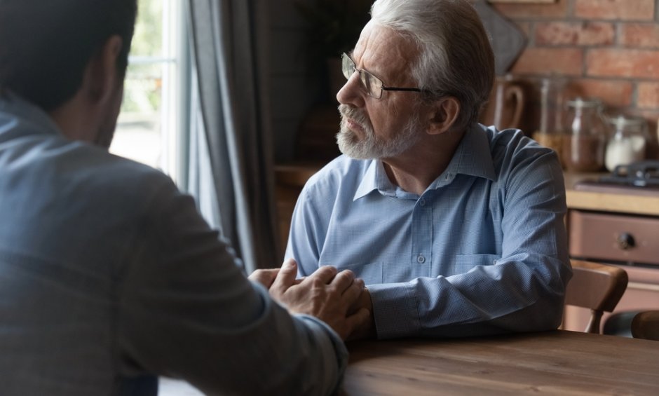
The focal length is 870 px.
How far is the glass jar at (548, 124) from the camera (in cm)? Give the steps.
Edges: (561, 80), (560, 159)
Actual span ≈ 31.2 cm
Span in pixels = √((561 - 560)² + (159 - 80)²) = 79 px
Depth = focal length · actual span / span in pixels = 870 · 31.2 / 79 = 343.6 cm
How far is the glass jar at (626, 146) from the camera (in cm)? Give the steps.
Edges: (611, 116), (611, 171)
Actual span ≈ 20.2 cm
Span in pixels = 171 - 116 = 55 px
Depth = focal length · actual span / span in pixels = 870 · 20.2 / 55 = 319.5 cm
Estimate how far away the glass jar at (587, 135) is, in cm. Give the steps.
Edges: (587, 99), (583, 172)
Actual span ≈ 27.9 cm
Span in pixels = √((587 - 583)² + (172 - 99)²) = 73 px
Depth = focal length · actual span / span in pixels = 870 · 27.9 / 73 = 332.5 cm
